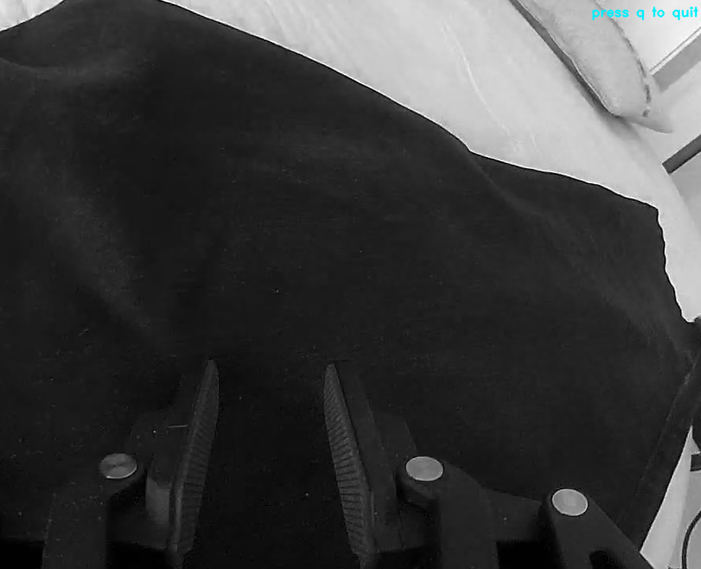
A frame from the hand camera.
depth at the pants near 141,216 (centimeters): 13.7
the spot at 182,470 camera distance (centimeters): 7.4
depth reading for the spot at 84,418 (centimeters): 10.8
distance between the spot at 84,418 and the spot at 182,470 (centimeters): 5.2
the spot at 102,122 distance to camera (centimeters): 13.8
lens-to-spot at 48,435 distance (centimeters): 10.2
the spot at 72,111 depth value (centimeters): 13.1
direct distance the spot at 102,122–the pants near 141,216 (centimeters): 3.6
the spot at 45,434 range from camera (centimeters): 10.1
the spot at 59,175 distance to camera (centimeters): 12.3
